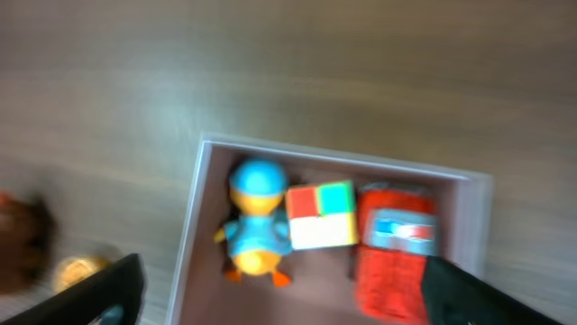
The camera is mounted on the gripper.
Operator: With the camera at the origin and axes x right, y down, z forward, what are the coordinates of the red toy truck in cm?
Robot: 8.5, 4.5, 22.0
